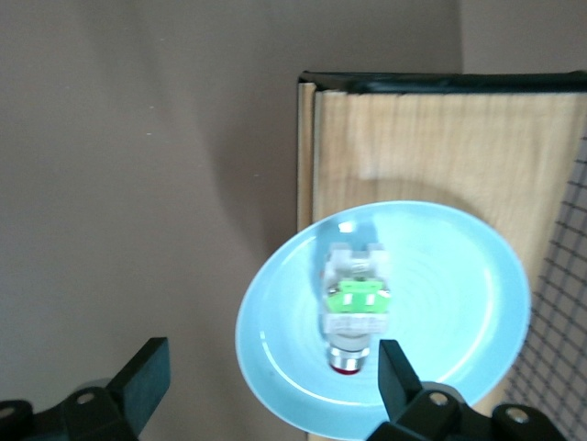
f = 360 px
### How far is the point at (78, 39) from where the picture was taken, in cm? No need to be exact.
roughly 31 cm

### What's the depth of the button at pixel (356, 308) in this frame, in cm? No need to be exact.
roughly 20 cm

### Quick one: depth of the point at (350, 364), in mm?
roughly 217 mm

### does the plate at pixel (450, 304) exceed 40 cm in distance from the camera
no

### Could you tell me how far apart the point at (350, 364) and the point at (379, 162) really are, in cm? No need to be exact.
roughly 12 cm

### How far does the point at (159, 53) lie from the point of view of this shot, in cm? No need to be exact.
roughly 32 cm

